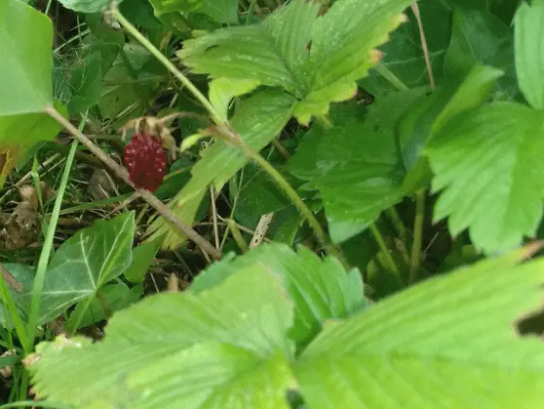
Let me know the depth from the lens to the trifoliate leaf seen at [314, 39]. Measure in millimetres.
200
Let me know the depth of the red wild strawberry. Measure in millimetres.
221
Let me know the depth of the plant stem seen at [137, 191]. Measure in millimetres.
224
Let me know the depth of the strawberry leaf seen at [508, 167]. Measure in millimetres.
174
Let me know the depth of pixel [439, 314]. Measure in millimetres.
147
